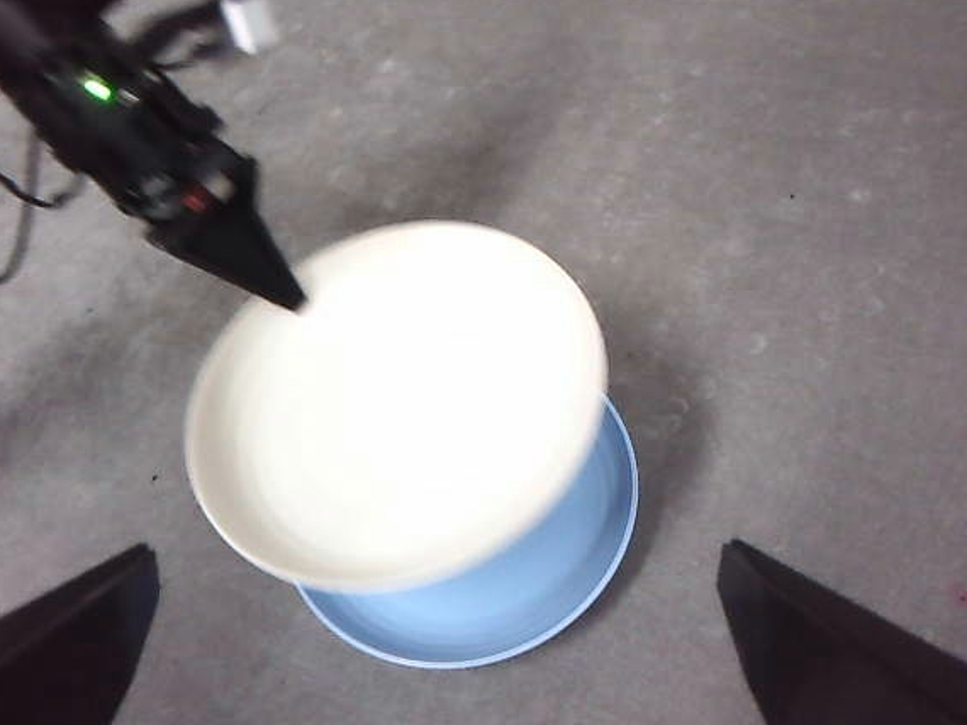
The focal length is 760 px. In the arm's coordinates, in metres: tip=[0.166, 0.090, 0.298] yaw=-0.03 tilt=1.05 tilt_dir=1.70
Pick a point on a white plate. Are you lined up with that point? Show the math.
White plate: at (399, 404)
Spot straight below the gripper: below the image
Offset right in the image ~ -0.068 m
Offset up in the image ~ 0.172 m
Image right, in the arm's axes = (cos(yaw), sin(yaw)) = (cos(-0.03), sin(-0.03)) = (1.000, -0.030)
Image up, in the arm's axes = (-sin(yaw), cos(yaw)) = (0.030, 1.000)
Move = offset right * image right + offset up * image up = -0.068 * (1.000, -0.030) + 0.172 * (0.030, 1.000) = (-0.063, 0.174) m
New position = tip + move = (0.166, 0.090) + (-0.063, 0.174) = (0.103, 0.264) m
Length of the move = sqrt((-0.063)**2 + 0.174**2) = 0.185 m
Lined up (within 0.02 m)? 0.185 >= 0.02, so no
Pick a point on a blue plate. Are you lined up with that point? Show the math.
Blue plate: at (562, 571)
Spot straight below the gripper: below the image
Offset right in the image ~ -0.005 m
Offset up in the image ~ 0.118 m
Image right, in the arm's axes = (cos(yaw), sin(yaw)) = (cos(-0.03), sin(-0.03)) = (1.000, -0.030)
Image up, in the arm's axes = (-sin(yaw), cos(yaw)) = (0.030, 1.000)
Move = offset right * image right + offset up * image up = -0.005 * (1.000, -0.030) + 0.118 * (0.030, 1.000) = (-0.001, 0.118) m
New position = tip + move = (0.166, 0.090) + (-0.001, 0.118) = (0.165, 0.208) m
Length of the move = sqrt((-0.001)**2 + 0.118**2) = 0.118 m
Lined up (within 0.02 m)? 0.118 >= 0.02, so no
